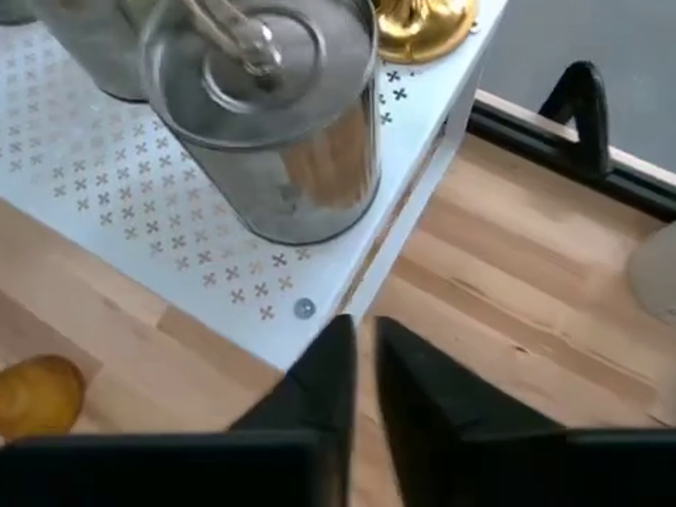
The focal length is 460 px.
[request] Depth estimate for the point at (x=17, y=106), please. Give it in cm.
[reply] 24.3
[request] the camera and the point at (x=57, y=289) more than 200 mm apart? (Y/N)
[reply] Y
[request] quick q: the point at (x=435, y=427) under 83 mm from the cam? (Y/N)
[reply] Y
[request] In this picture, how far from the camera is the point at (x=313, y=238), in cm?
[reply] 20.4
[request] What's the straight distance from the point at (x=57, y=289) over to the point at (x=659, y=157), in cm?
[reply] 147.7
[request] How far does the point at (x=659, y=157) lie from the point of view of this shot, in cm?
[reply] 128.1
